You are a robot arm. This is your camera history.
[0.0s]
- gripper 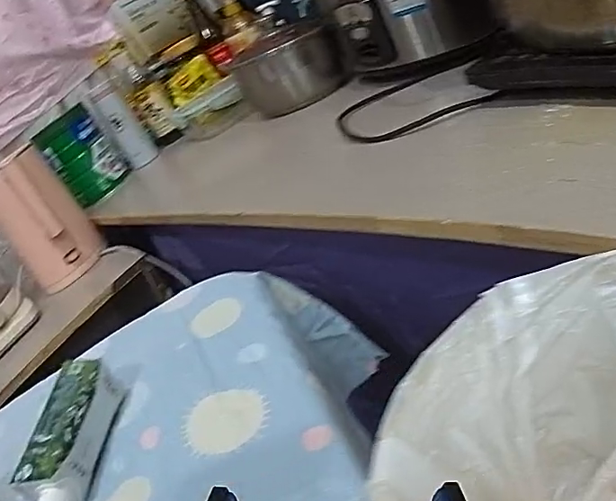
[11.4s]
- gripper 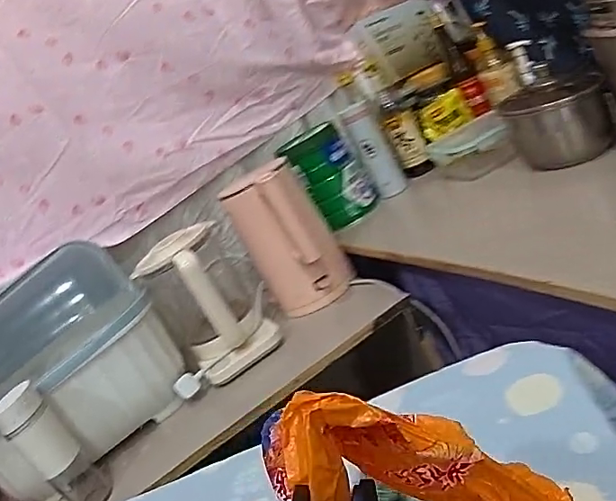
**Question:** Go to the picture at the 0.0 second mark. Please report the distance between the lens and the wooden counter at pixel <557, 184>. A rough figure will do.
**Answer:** 38 cm

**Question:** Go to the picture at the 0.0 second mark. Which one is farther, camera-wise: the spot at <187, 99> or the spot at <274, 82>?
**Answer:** The spot at <187, 99>

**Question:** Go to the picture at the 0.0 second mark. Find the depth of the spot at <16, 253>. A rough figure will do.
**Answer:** 88 cm

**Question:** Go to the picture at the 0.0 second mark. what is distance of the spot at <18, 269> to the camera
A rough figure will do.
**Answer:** 92 cm

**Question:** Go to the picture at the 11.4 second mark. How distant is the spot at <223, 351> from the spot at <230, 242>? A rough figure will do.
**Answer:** 22 cm

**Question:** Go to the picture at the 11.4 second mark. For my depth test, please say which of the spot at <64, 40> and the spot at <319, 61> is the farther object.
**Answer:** The spot at <319, 61>

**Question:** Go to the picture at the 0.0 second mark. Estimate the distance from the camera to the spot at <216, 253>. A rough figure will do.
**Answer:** 88 cm

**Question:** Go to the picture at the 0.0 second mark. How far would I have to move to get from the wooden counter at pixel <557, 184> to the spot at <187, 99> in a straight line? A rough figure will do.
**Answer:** 89 cm

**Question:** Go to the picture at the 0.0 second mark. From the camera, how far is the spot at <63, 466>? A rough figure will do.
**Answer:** 36 cm

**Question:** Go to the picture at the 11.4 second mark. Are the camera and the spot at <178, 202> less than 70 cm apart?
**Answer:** Nope

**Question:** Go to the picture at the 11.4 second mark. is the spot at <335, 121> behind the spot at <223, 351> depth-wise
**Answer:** Yep

